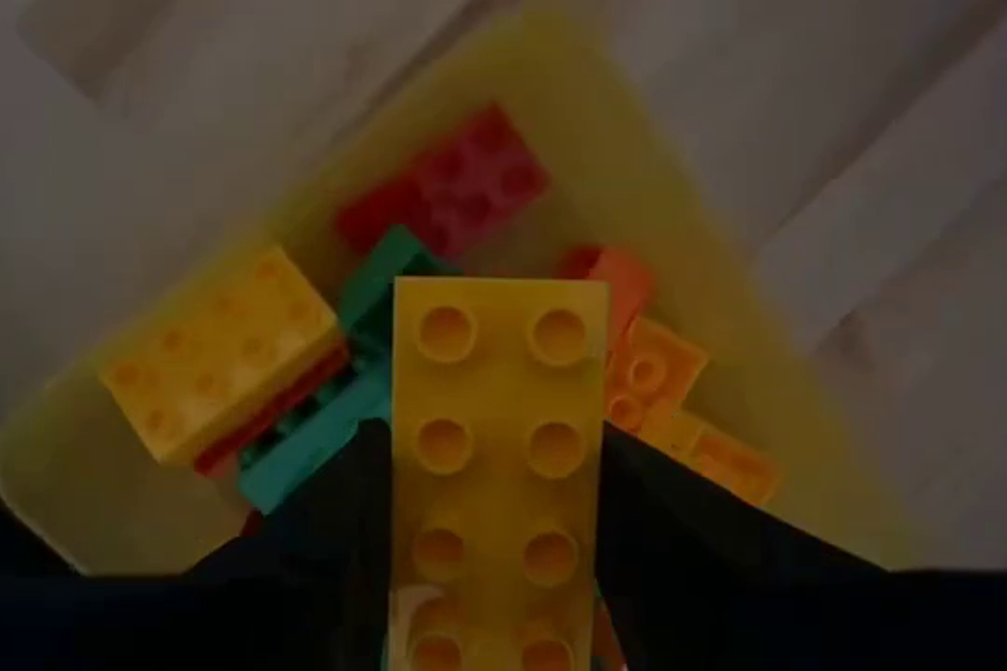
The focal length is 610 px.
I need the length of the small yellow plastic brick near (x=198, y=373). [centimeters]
6.4 cm.
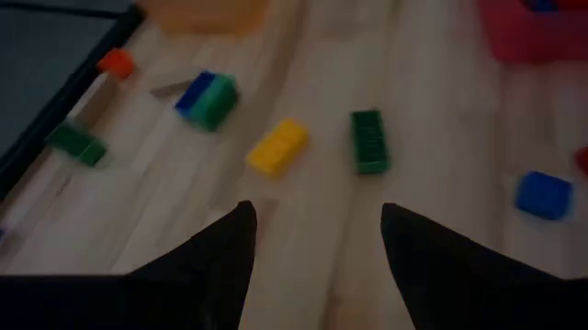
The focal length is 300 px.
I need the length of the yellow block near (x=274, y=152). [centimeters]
6.7 cm.
